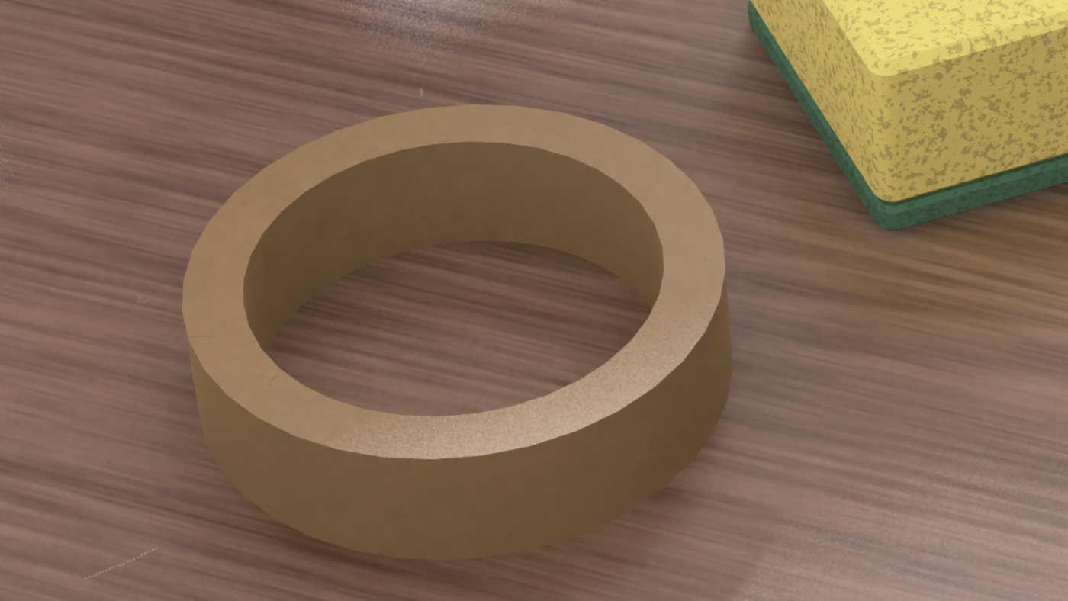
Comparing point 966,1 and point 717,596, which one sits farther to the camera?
point 966,1

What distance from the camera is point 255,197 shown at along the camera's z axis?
0.930m

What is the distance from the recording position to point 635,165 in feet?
3.046

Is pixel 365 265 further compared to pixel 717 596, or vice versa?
pixel 365 265

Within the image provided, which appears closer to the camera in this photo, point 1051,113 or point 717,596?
point 717,596

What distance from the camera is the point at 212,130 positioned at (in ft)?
3.233

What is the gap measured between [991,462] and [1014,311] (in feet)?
0.134

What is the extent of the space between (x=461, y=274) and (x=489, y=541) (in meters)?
0.078

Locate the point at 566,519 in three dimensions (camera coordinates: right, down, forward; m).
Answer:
(0.006, 0.038, 0.886)

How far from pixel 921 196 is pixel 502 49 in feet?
0.327

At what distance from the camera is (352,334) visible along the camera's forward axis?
93.6cm

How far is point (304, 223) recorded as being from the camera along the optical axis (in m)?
0.934

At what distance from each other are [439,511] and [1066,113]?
0.149 metres

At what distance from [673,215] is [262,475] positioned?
3.53 inches

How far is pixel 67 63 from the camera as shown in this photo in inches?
39.57

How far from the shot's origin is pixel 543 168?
0.937 m

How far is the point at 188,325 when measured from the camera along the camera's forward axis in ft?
2.967

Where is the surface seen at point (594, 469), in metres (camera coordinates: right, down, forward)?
(0.011, 0.029, 0.883)

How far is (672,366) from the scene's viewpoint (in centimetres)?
88.5

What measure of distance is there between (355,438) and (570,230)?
8.5cm

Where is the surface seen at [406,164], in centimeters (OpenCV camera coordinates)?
(-2.4, -2.5, 94.0)
